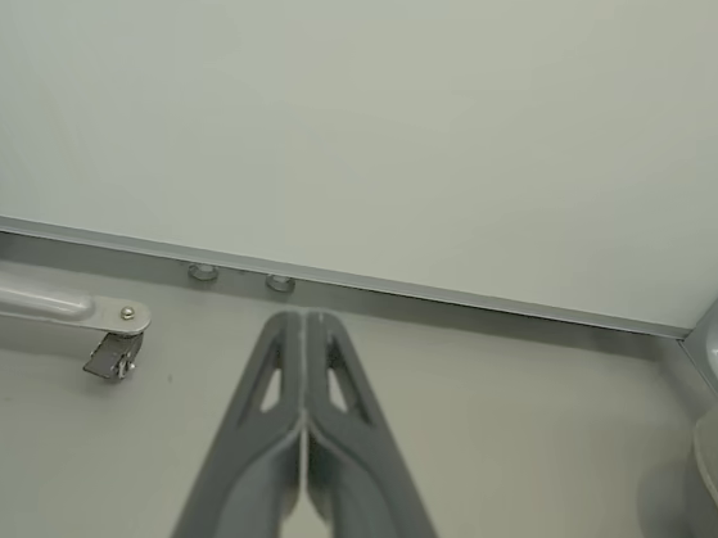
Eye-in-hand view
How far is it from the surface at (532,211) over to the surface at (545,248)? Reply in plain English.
The surface at (532,211) and the surface at (545,248) are 6 cm apart.
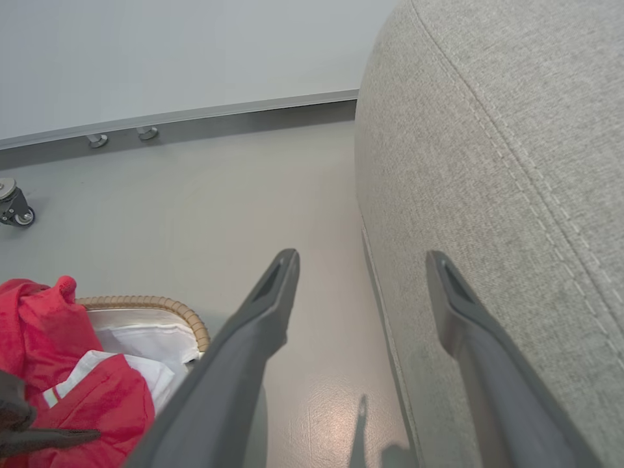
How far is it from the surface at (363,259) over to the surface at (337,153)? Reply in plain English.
The surface at (363,259) and the surface at (337,153) are 23 cm apart.
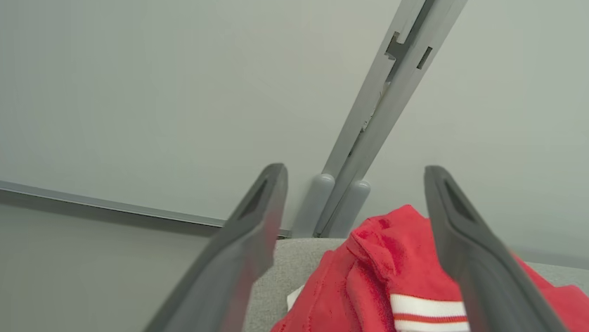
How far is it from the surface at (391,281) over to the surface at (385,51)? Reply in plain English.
The surface at (391,281) and the surface at (385,51) are 37 cm apart.
